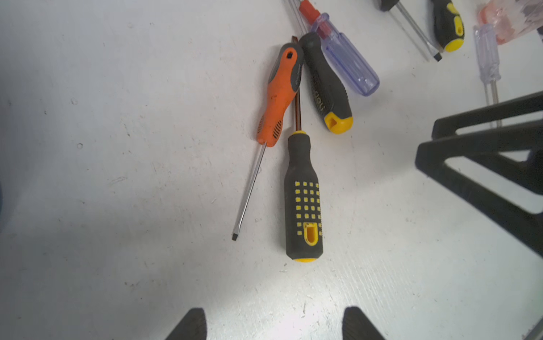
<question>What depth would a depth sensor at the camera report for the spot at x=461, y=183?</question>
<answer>Roughly 0.140 metres</answer>
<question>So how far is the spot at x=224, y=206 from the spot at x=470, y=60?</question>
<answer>Roughly 0.362 metres</answer>
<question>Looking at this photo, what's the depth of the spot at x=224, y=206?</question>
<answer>Roughly 0.184 metres</answer>
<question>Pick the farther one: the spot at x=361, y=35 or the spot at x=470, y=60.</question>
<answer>The spot at x=470, y=60</answer>
